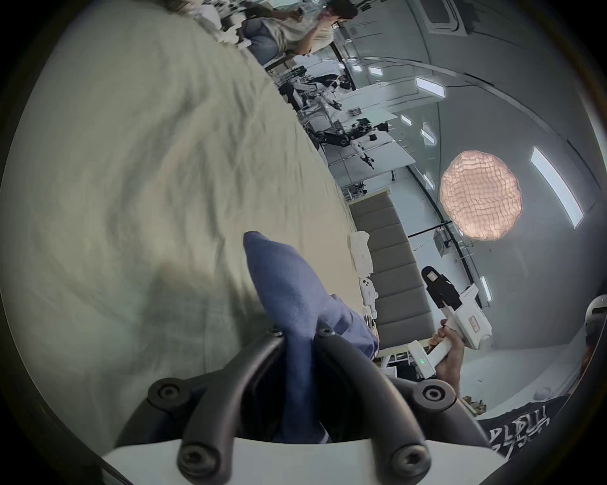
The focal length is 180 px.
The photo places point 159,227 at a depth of 3.9 inches.
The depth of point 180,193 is 4.8 inches.
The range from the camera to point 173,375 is 2.8 inches.
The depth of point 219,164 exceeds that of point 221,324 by 2.1 inches.
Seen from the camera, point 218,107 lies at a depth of 7.7 inches.
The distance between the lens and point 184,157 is 5.2 inches.
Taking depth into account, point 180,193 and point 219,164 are 2.8 inches apart.
